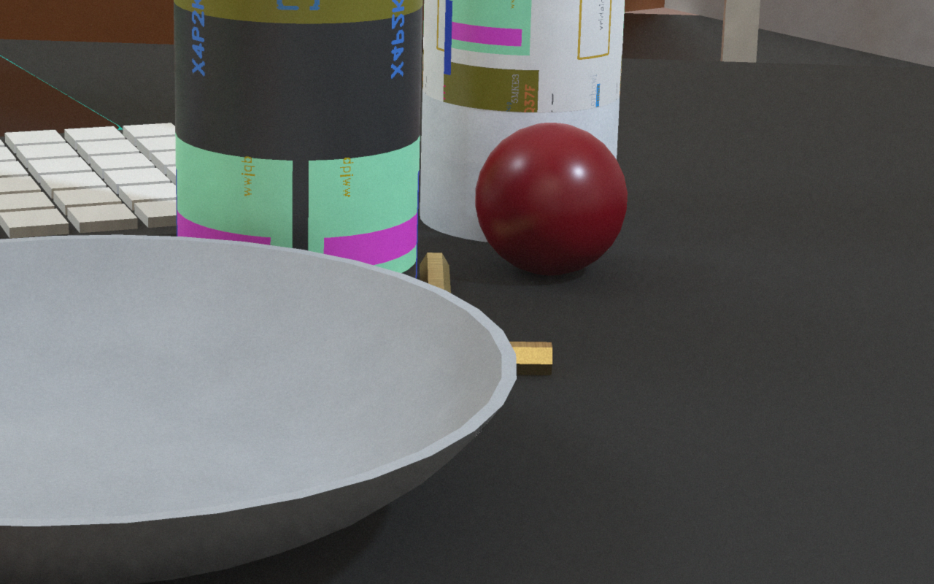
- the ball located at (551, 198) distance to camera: 590 mm
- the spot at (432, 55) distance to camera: 645 mm
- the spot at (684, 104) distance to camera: 838 mm
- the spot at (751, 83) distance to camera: 880 mm
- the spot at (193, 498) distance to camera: 442 mm
